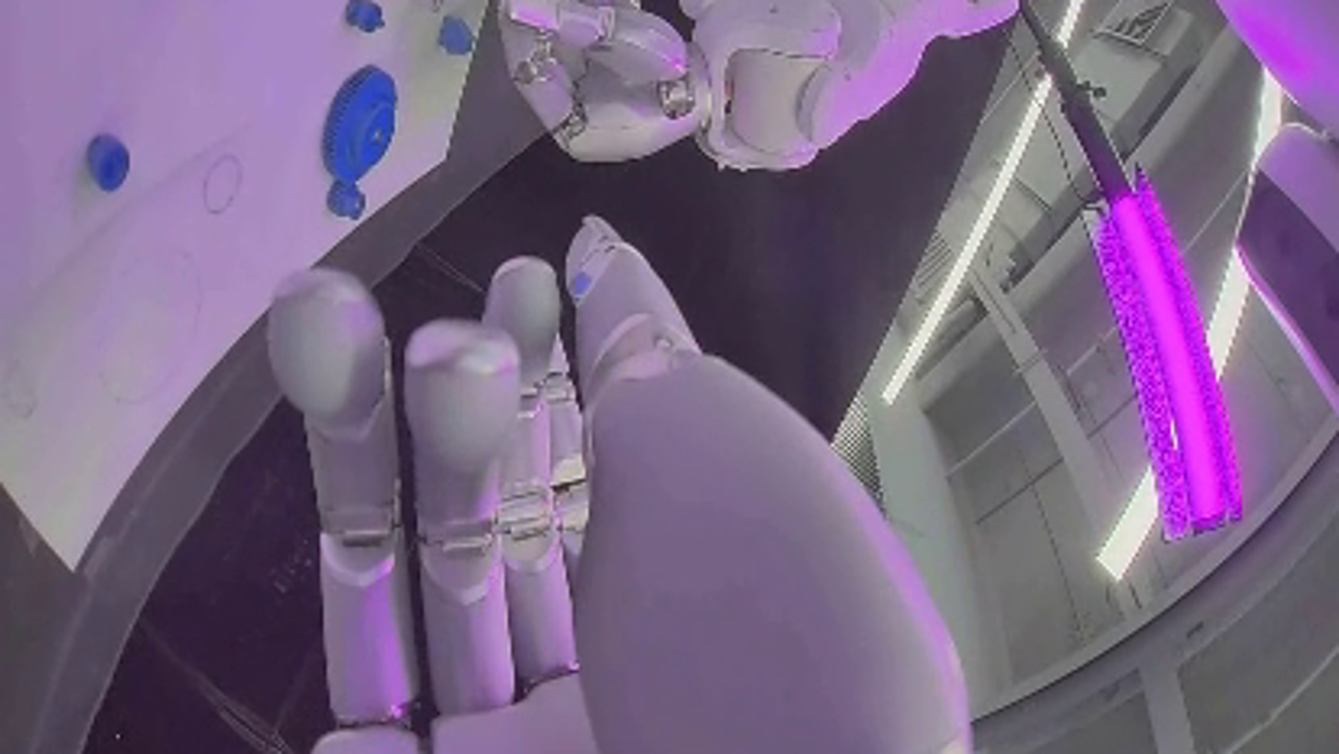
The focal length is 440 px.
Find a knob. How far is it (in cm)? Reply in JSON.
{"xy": [360, 127], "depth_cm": 20.4}
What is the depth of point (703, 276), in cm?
120.7
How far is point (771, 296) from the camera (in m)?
1.232
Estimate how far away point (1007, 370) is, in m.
2.303
